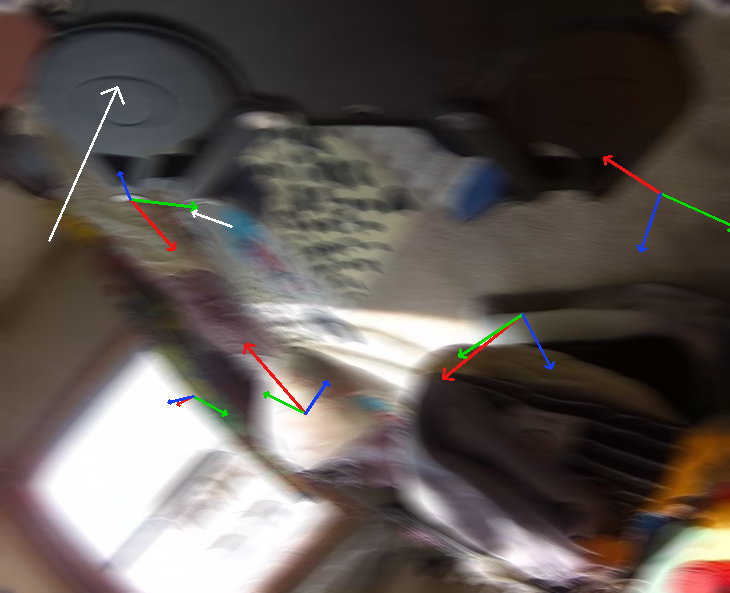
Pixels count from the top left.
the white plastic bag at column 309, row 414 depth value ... 38.6 inches
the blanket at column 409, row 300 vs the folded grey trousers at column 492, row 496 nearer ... the folded grey trousers
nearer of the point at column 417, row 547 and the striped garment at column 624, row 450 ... the striped garment at column 624, row 450
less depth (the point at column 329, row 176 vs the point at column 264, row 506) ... the point at column 329, row 176
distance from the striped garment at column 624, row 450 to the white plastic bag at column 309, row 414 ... 36.9 inches
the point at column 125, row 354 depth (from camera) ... 57.6 inches
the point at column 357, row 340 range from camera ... 26.5 inches
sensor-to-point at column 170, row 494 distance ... 52.0 inches
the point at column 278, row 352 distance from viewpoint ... 41.3 inches
